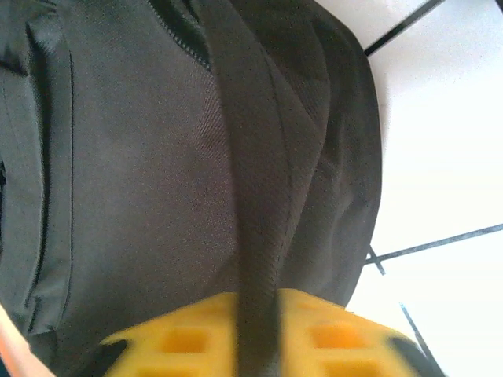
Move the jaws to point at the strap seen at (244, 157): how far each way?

Go 0.4 centimetres to the left and 4.3 centimetres up.

